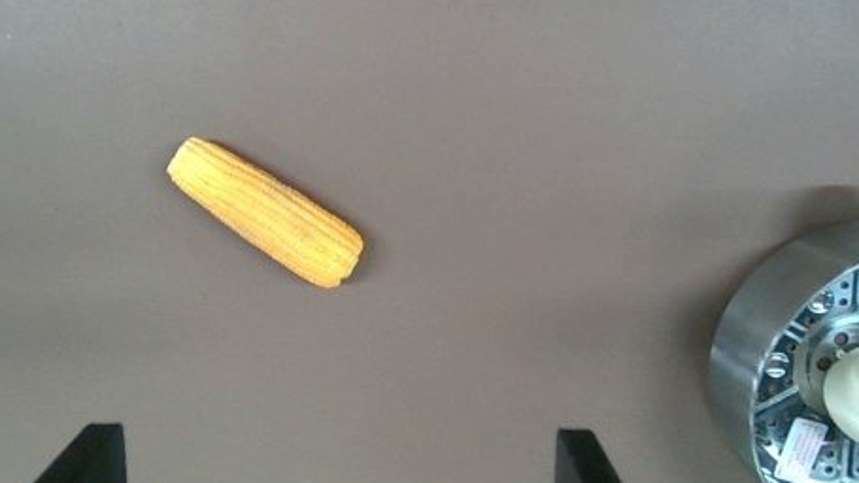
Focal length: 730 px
> vertical gripper-frame offset to the yellow corn at (242, 195)?
7 mm up
> which way to nudge the arm for the yellow corn at (242, 195), left or right
(a) left (b) right
(a)
